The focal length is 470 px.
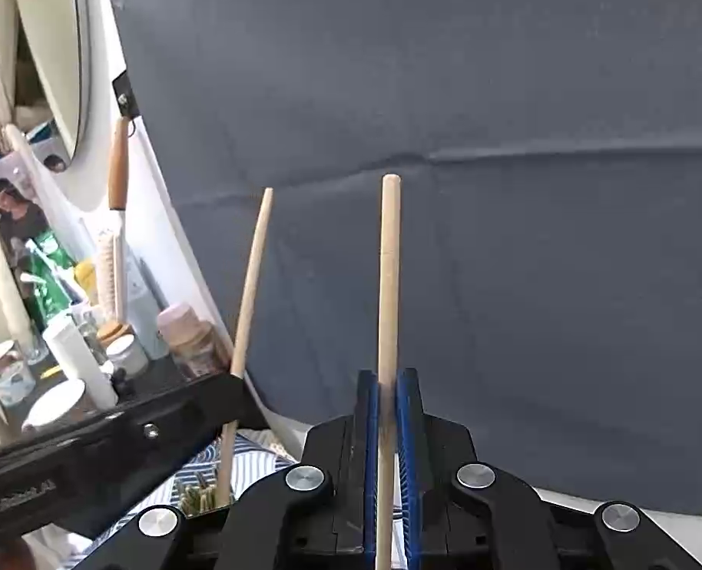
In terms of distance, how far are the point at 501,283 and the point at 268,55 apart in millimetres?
243

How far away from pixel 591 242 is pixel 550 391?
0.415 feet

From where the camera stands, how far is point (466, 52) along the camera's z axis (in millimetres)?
238

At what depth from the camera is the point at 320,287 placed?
0.430 metres

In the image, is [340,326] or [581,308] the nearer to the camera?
[581,308]

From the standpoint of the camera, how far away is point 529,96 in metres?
0.229

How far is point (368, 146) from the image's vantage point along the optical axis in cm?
31.6

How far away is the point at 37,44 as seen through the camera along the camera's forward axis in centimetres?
86.9

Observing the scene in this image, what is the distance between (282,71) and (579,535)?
34.7 cm

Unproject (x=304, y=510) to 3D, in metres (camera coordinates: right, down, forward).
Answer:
(-0.008, 0.039, 0.075)

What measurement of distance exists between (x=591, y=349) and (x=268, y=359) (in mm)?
391

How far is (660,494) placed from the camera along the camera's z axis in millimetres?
296

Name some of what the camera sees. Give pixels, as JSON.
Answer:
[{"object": "mirror", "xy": [48, 11]}]

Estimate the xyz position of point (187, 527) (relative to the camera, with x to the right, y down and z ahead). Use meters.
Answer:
(-0.028, 0.041, 0.069)

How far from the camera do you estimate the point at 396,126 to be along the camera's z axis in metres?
0.293

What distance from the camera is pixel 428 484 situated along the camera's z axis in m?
0.081

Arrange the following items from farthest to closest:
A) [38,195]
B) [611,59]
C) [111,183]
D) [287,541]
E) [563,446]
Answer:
[38,195]
[111,183]
[563,446]
[611,59]
[287,541]

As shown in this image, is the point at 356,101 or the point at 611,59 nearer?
the point at 611,59
